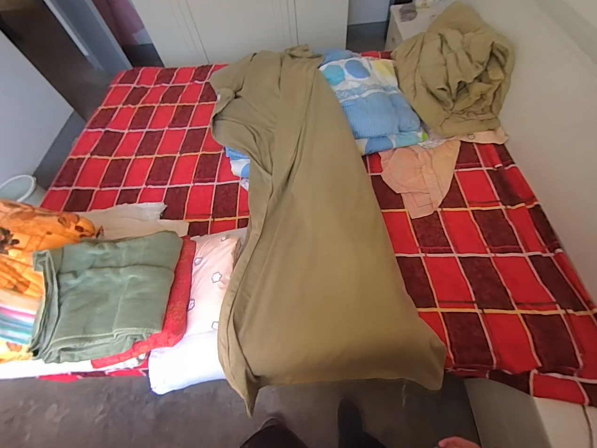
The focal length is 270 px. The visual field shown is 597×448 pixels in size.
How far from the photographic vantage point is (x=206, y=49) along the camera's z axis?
6.920ft

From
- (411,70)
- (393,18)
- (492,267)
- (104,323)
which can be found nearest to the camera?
(104,323)

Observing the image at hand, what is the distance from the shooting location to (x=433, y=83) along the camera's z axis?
1.235 metres

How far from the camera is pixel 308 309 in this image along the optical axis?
80.0 cm

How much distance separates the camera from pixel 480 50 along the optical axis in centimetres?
114.9

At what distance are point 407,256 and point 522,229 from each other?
445mm

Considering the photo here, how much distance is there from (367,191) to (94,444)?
1.544 m

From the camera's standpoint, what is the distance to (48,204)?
3.927 feet

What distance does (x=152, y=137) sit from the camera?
1411 millimetres

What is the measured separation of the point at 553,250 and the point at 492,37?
0.882 m

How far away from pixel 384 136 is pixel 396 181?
0.222 metres

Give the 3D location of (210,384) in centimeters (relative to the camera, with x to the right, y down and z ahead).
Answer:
(-39.0, 71.0, 118.9)

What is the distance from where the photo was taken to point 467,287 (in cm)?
91.4

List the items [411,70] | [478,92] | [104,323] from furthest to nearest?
[411,70]
[478,92]
[104,323]

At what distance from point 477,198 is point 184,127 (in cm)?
144.0

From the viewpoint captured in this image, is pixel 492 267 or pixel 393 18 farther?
pixel 393 18

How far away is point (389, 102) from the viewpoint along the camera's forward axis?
4.011ft

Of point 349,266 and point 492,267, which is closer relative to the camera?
point 349,266

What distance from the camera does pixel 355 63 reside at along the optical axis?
4.455 ft

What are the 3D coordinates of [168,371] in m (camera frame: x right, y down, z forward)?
(-0.385, 0.433, 0.793)

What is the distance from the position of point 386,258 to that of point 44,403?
5.449 ft

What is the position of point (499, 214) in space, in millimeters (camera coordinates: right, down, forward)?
(784, -36, 1047)

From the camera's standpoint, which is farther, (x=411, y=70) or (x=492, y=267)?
(x=411, y=70)
